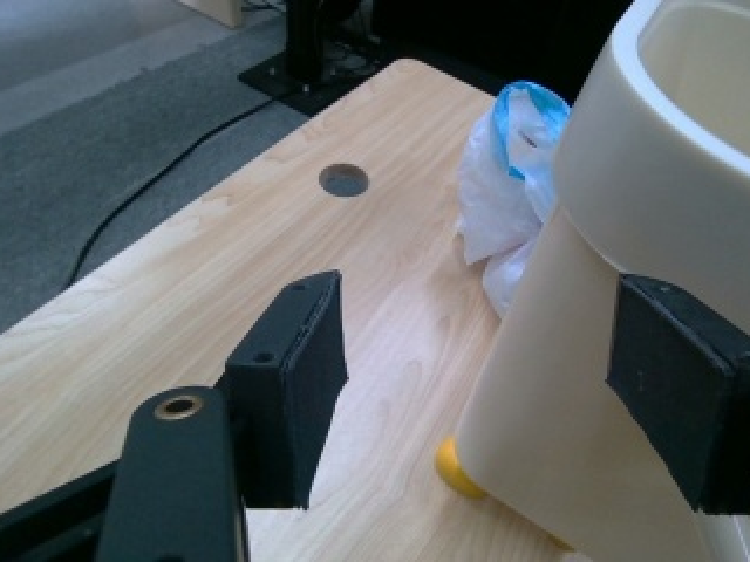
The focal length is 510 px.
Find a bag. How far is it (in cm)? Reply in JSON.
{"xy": [500, 200], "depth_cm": 40.5}
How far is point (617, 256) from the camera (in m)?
0.099
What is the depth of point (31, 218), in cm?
118.7
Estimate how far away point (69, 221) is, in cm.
120.3
